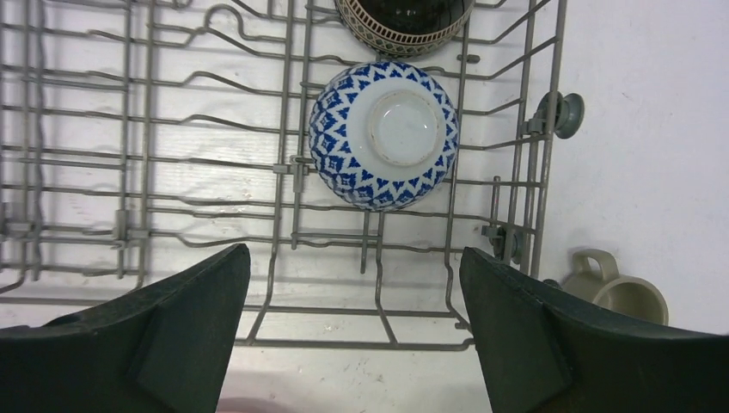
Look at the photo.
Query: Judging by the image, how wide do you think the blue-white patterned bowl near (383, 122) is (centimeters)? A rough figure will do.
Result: 10 cm
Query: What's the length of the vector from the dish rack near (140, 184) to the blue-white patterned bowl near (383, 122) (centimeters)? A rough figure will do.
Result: 19 cm
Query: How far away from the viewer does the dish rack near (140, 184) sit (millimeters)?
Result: 285 mm
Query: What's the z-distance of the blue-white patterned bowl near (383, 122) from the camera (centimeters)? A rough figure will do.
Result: 24 cm
